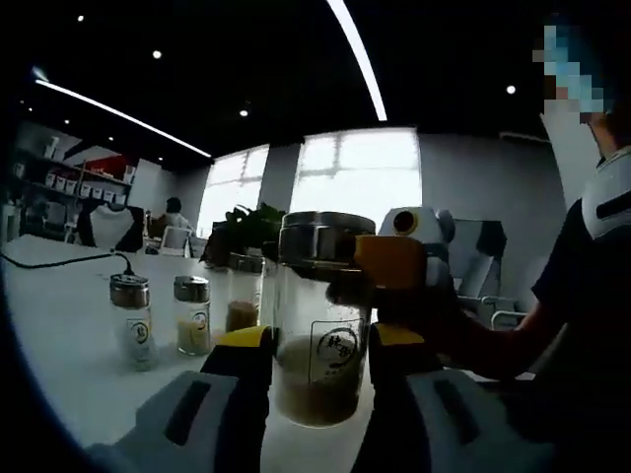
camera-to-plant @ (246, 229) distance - 96.8 cm
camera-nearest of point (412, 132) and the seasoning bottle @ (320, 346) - The seasoning bottle @ (320, 346)
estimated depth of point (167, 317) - 24.3 cm
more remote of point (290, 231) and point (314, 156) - Point (314, 156)
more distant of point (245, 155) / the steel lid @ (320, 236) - Point (245, 155)
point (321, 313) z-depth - 8.9 cm
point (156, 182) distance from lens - 368.1 cm
